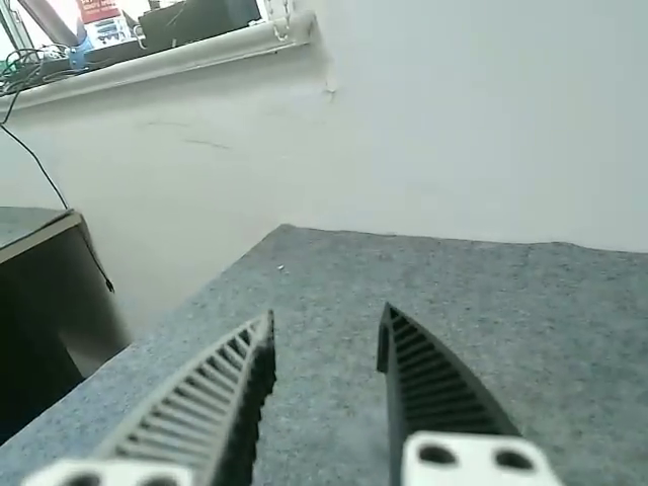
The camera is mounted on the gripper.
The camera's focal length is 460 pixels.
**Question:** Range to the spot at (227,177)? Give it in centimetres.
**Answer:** 68.4 centimetres.

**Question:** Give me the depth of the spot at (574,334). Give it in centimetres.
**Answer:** 36.1 centimetres.

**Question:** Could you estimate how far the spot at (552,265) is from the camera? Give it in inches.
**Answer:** 17.6 inches.

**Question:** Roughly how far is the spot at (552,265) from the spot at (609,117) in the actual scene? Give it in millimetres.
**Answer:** 142 millimetres.

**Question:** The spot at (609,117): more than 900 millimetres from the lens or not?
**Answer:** No.

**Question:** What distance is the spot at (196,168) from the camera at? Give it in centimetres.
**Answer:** 71.0 centimetres.

